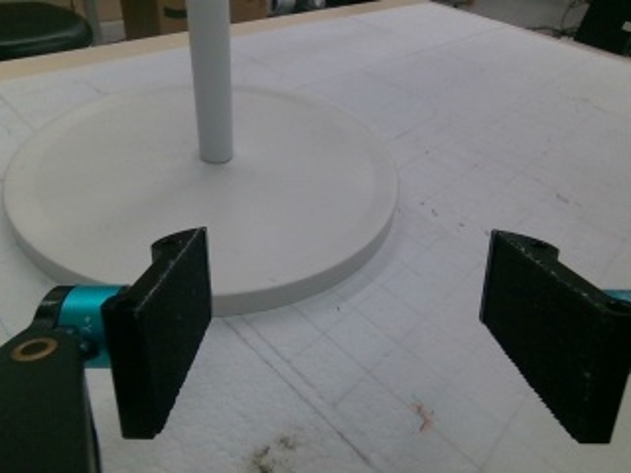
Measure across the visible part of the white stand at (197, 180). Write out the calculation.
Real size ≈ 20.2 cm
Opposite edges: (26, 145), (391, 220)
Size in the image = √((391 − 26)² + (220 − 145)²) = 373 px
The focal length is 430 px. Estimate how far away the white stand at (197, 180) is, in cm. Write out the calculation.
Distance from the camera = focal length × real size / size in the image = 430 × 20.2 / 373 = 23.3 cm
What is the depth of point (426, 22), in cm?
57.6
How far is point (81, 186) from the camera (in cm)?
21.2
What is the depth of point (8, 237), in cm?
19.5
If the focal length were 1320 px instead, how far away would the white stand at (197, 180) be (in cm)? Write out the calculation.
Distance from the camera = focal length × real size / size in the image = 1320 × 20.2 / 373 = 71.5 cm
